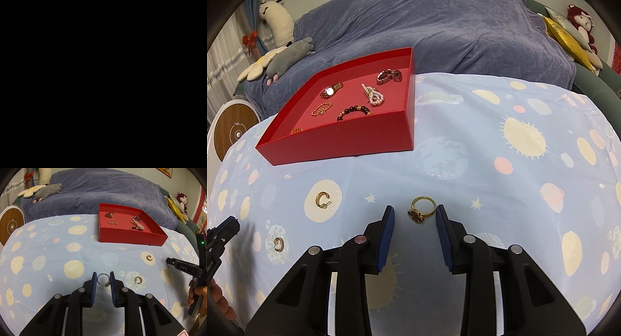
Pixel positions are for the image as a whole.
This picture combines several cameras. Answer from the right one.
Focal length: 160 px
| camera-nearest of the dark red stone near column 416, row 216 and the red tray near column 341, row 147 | dark red stone |
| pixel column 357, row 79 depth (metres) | 0.299 |
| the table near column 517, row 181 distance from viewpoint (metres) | 0.130 |
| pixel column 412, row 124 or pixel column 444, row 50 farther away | pixel column 444, row 50 |
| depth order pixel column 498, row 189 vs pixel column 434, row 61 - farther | pixel column 434, row 61 |
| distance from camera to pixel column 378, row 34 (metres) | 0.681 |
